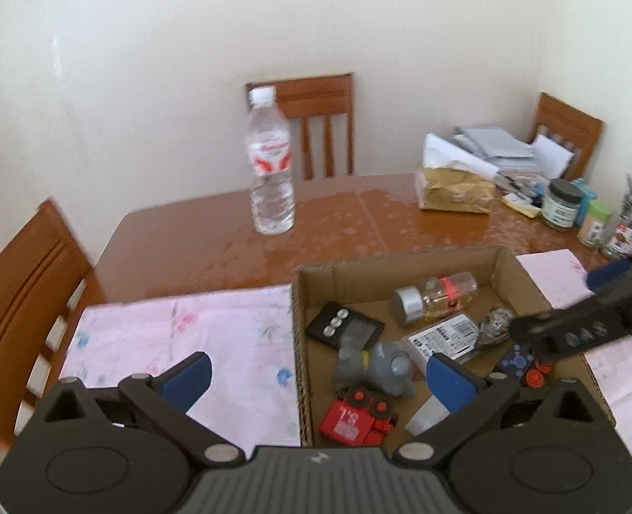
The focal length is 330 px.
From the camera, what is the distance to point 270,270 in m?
0.443

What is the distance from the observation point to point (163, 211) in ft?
1.957

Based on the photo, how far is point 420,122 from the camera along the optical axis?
1228 millimetres

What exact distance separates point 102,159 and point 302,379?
129.2 centimetres

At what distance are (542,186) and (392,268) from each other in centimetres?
48.2

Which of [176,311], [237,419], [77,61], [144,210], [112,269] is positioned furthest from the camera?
[77,61]

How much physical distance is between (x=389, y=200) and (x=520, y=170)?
372 mm

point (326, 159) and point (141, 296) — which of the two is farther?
point (326, 159)

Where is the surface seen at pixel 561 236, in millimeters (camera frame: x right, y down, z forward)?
(435, -43, 469)

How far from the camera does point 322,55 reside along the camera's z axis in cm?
102.0

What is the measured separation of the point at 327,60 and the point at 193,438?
1.226 m

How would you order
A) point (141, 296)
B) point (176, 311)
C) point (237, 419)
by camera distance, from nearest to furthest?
point (237, 419), point (176, 311), point (141, 296)

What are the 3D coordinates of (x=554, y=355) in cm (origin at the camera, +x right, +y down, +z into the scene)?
(12.7, 5.0, 13.7)

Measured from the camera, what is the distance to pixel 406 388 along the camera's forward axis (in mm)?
250

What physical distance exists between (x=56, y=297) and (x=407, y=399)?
529 mm

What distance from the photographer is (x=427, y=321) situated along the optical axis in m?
0.332

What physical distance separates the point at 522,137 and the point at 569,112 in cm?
34.7

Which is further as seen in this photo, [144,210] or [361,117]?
[361,117]

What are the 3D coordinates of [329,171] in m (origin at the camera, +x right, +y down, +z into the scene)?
(0.050, -0.324, 1.234)

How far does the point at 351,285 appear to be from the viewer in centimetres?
35.0

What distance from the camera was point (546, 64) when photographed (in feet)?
3.336

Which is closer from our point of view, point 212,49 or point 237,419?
point 237,419

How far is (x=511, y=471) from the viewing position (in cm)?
4.5
